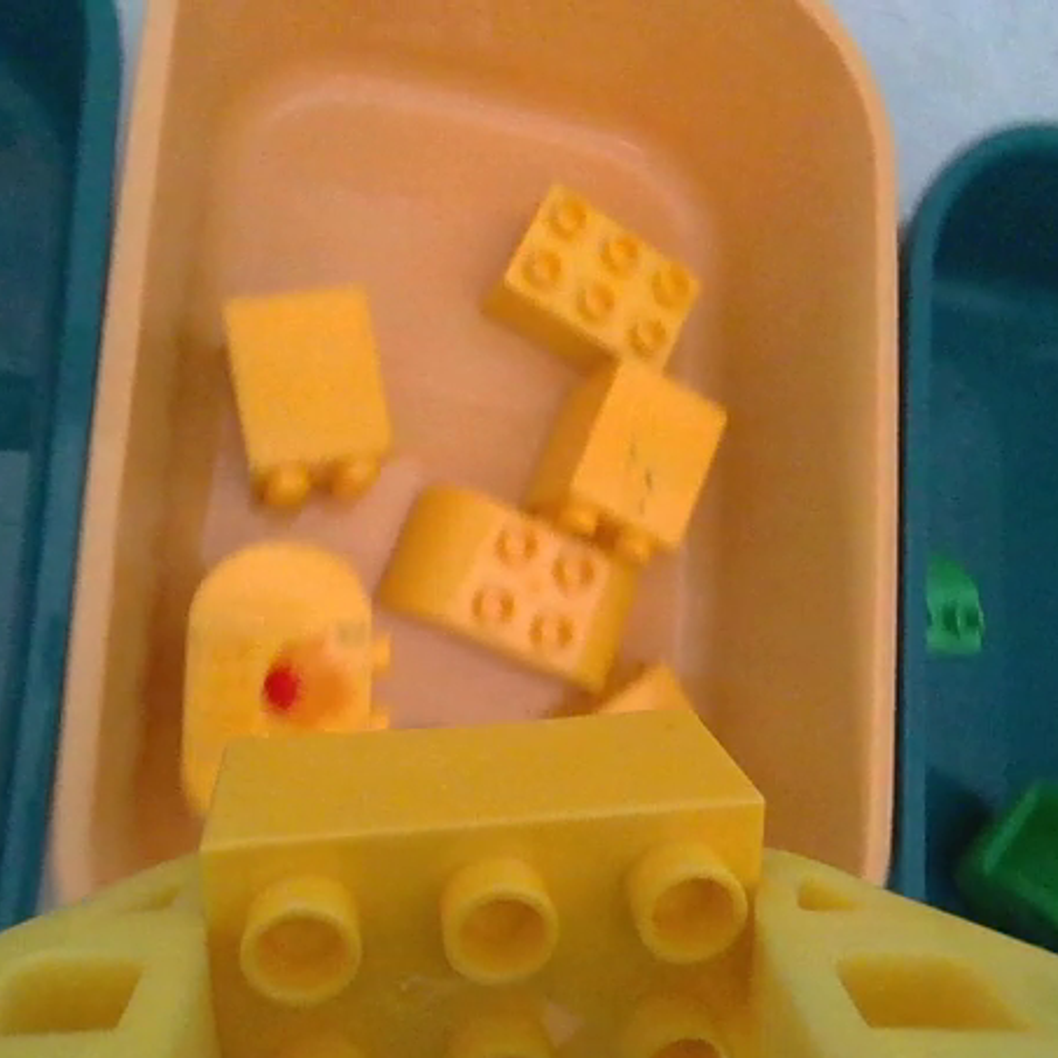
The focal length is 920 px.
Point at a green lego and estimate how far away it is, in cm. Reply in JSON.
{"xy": [956, 620], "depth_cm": 23.9}
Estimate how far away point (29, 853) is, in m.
0.15
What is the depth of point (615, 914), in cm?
7.7
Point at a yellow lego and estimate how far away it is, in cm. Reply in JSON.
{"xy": [302, 356], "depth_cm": 19.8}
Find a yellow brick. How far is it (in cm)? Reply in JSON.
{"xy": [449, 900], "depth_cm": 7.3}
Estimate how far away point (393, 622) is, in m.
0.23
